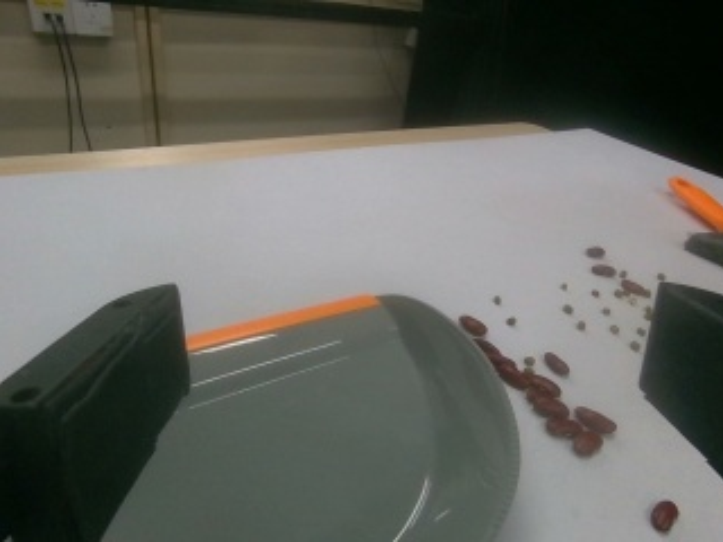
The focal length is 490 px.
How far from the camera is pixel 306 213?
1.165 ft

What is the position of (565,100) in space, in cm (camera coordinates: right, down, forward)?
(48.5, -40.5, 115.4)

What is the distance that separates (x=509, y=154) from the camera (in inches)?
21.53

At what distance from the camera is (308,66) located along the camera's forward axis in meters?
1.57

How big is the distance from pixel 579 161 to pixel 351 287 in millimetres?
401

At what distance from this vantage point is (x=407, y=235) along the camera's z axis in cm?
34.6

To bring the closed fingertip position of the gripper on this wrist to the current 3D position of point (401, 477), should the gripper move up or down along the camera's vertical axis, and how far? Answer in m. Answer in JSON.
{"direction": "down", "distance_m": 0.068}

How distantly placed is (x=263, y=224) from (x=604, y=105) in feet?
3.25

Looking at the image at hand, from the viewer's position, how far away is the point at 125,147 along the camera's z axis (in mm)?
1354

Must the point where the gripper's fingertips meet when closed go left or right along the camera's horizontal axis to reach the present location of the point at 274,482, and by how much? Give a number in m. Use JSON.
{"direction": "left", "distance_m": 0.041}

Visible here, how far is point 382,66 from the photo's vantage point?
1704 mm

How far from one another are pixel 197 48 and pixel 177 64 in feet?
0.24

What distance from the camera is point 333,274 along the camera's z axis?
0.29 metres

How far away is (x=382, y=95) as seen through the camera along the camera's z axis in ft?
5.78

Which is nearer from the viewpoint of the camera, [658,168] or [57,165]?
[57,165]

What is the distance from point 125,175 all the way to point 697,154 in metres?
0.93

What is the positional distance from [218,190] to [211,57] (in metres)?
1.22

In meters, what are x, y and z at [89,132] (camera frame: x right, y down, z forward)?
(-0.711, -0.363, 1.281)

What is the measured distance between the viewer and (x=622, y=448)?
206mm

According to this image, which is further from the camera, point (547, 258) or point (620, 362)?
point (547, 258)

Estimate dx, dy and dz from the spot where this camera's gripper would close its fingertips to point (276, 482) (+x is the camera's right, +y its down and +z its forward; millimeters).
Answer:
(-40, 66, 56)

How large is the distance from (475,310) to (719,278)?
0.687ft

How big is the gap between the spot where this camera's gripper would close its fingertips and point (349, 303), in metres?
0.15

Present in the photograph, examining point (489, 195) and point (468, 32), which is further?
point (468, 32)

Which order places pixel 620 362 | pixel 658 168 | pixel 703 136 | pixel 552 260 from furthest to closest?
1. pixel 703 136
2. pixel 658 168
3. pixel 552 260
4. pixel 620 362

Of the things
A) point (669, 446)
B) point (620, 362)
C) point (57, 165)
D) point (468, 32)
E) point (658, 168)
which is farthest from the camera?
point (468, 32)

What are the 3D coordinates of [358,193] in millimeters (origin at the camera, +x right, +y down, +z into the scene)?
(-3, -63, 399)
